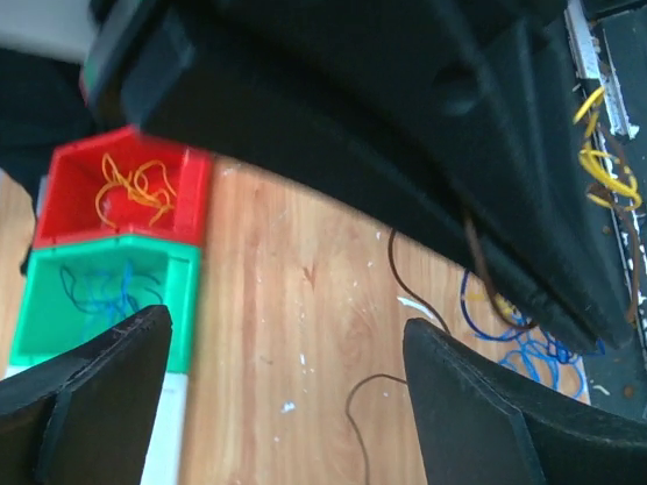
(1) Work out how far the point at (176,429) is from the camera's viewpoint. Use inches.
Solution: About 16.6 in
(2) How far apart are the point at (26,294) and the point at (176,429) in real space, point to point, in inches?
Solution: About 8.5 in
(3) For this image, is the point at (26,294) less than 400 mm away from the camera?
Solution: No
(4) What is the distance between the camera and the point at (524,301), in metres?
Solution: About 0.118 m
